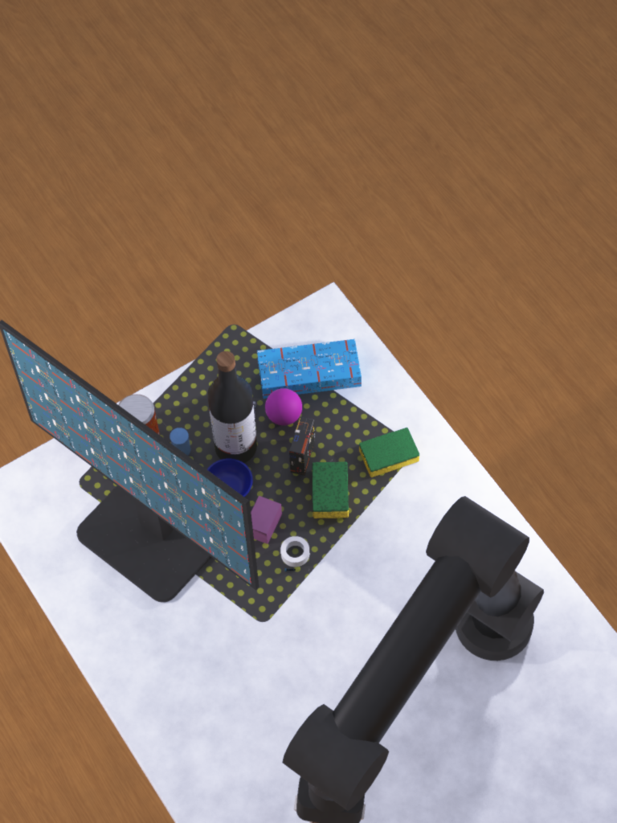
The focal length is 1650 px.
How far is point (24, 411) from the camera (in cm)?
408.2
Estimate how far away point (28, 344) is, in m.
2.553
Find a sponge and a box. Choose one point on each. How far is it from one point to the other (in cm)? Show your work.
Sponge: pixel (389, 452), depth: about 292.9 cm
Box: pixel (302, 446), depth: about 287.5 cm
Difference across the image: about 15.4 cm
Depth difference = 292.9 - 287.5 = 5.4 cm
Total distance = sqrt(difference across the image^2 + depth difference^2) = sqrt(15.4^2 + 5.4^2) = 16.3 cm
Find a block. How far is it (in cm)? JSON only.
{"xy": [265, 518], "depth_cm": 285.3}
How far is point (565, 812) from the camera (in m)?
2.632
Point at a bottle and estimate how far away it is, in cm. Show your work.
Pixel: (231, 412)
Opposite edges: (209, 409), (252, 405)
Apparent span = sqrt((252 - 209)^2 + (409 - 405)^2) = 43 px
Actual span: about 7.4 cm
Depth = focal length * actual span / apparent span = 1650 * 7.4 / 43 = 284.0 cm
